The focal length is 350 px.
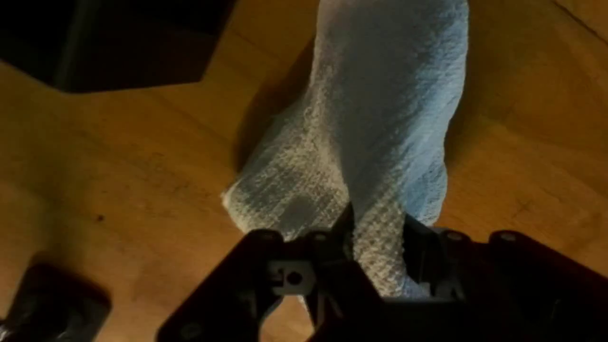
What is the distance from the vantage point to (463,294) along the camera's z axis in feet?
0.299

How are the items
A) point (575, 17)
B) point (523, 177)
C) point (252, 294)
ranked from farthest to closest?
point (523, 177), point (575, 17), point (252, 294)

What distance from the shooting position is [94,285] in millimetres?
301

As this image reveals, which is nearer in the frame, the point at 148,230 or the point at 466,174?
the point at 466,174

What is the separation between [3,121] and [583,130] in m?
0.414

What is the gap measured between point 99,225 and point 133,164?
6.3cm

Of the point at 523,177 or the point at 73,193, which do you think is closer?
the point at 523,177

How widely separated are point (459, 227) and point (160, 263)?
0.790 feet

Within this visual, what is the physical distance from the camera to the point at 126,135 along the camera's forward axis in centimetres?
25.9

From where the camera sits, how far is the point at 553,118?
0.234m

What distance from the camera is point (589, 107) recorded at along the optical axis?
0.755 feet

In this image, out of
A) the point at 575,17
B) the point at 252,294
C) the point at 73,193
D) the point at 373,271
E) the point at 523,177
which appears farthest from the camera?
the point at 73,193

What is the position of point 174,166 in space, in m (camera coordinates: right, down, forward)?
(-0.099, -0.005, 0.264)

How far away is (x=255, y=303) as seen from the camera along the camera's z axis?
0.111 metres

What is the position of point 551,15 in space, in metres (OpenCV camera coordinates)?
(0.152, -0.097, 0.215)

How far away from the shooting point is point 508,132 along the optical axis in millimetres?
238

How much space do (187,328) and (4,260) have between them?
0.316 meters

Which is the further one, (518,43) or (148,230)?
(148,230)

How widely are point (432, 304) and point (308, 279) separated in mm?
41

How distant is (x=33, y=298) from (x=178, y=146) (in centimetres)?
18.3

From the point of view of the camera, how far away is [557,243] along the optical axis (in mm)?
261

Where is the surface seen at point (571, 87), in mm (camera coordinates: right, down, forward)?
(173, -56, 227)

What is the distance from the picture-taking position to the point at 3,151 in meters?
0.268
